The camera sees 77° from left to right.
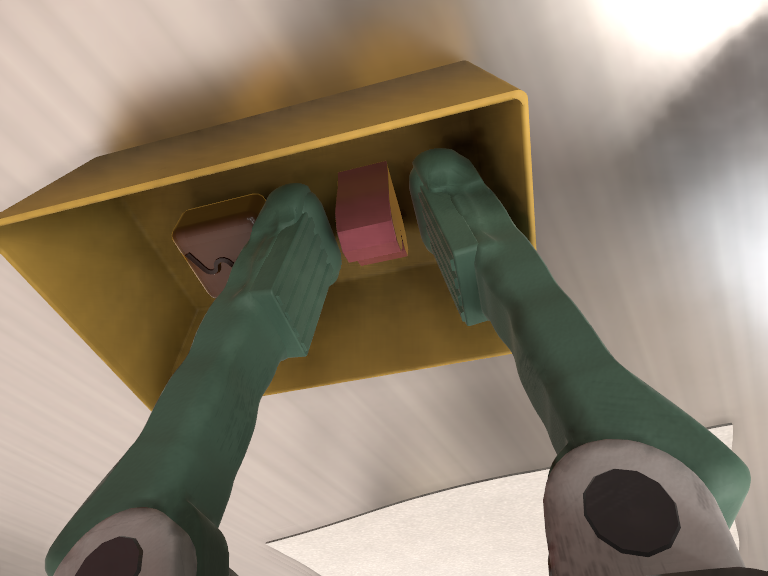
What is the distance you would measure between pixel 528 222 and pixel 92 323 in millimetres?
112

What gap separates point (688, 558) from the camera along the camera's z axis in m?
0.048

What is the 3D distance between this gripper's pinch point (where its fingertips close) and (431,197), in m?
0.025

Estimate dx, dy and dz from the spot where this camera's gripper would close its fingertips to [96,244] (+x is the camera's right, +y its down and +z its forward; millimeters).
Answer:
(-75, 8, -3)

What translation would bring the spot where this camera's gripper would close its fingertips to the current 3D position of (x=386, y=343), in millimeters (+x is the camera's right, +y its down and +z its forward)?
(4, 36, 7)

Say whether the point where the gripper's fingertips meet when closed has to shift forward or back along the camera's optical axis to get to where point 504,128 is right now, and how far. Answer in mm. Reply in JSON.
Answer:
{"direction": "back", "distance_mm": 33}

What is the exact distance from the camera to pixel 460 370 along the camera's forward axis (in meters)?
0.197

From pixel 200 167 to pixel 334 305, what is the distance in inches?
2.77

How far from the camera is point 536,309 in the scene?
0.266 ft

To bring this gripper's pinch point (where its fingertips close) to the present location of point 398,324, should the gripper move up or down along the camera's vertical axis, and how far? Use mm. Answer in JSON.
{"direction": "down", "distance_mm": 31}

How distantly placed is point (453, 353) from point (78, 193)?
3.82 inches

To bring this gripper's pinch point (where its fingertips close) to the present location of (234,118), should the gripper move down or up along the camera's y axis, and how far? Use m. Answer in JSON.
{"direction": "up", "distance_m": 0.025}

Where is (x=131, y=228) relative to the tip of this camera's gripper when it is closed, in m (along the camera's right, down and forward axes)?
(-0.072, 0.002, 0.010)

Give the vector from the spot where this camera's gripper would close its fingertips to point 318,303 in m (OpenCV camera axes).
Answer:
(-0.014, 0.024, -0.012)

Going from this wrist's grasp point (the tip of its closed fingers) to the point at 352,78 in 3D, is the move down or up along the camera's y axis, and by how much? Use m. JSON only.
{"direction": "up", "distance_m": 0.033}

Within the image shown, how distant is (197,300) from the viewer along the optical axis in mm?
168

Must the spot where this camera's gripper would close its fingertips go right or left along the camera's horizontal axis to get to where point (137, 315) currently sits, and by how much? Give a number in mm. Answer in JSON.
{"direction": "left", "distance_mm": 69}

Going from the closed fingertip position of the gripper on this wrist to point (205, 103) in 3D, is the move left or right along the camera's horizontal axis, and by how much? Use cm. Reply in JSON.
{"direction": "left", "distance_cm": 4.3}

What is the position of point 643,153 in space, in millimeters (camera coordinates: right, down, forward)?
(73, -38, 136)

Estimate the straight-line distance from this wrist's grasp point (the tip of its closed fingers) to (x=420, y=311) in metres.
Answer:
0.033
